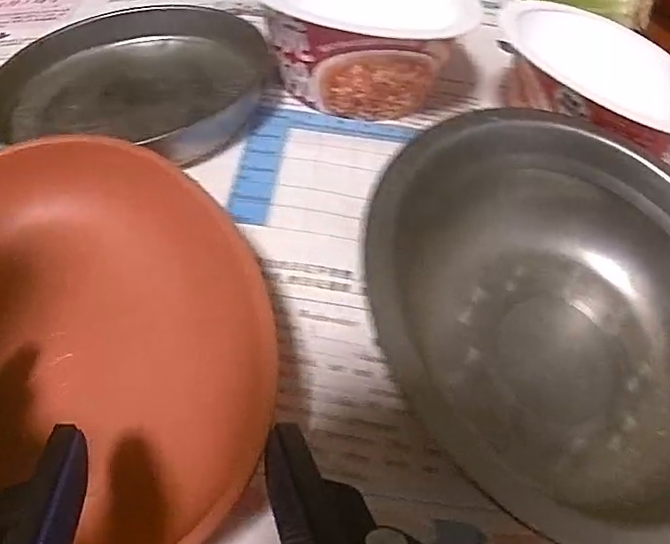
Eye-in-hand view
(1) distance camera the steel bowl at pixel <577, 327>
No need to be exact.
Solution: 18 cm.
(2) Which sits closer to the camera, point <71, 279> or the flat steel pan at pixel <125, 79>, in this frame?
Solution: Point <71, 279>.
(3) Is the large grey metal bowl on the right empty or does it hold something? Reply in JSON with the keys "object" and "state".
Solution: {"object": "large grey metal bowl", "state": "empty"}
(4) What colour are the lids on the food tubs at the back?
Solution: White.
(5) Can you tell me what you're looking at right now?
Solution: I see a few dishes and a couple of food tubs with white lids on a surface covered with printed paper, with my gripper's dark fingers at the bottom edge.
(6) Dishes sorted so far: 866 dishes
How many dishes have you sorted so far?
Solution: I have sorted 866 dishes so far.
